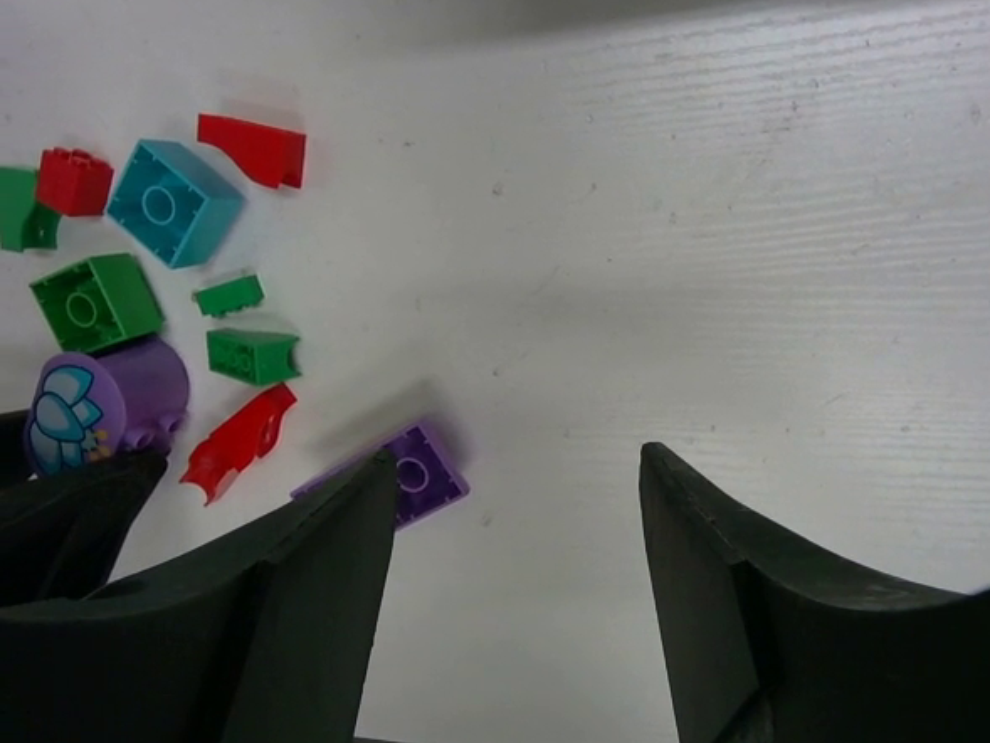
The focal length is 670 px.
fingertip plane to the green lego near x=98, y=305 ... 0.10 meters.
the green lego near x=98, y=305 left-right offset ... 0.16 meters left.
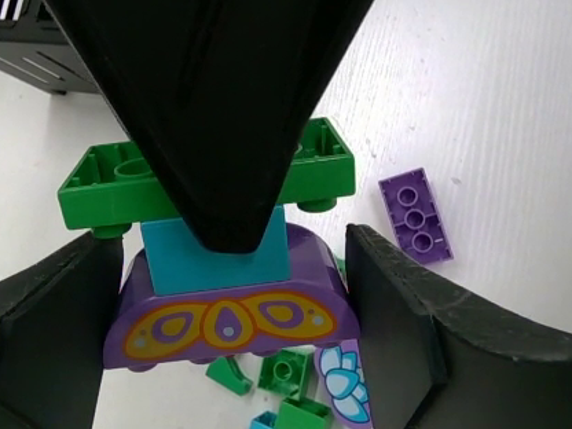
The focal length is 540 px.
fingertip plane to the purple brick near x=406, y=191 ... 0.14 meters.
the purple brick near x=406, y=191 left-right offset ... 0.11 meters right.
